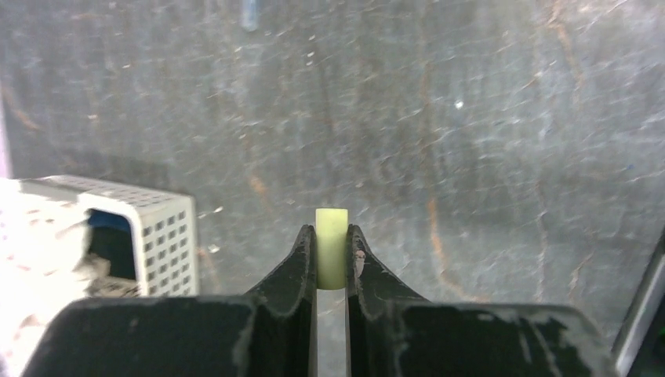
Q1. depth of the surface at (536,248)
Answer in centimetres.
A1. It's about 27.5 centimetres away.

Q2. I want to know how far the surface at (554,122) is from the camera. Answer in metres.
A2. It's 0.251 metres away.

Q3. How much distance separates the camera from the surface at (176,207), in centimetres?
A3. About 33.8 centimetres.

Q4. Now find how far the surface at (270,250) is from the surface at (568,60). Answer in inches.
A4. About 11.9 inches apart.

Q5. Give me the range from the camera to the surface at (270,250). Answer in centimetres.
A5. Its depth is about 35.2 centimetres.

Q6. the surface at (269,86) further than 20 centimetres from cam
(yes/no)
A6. yes

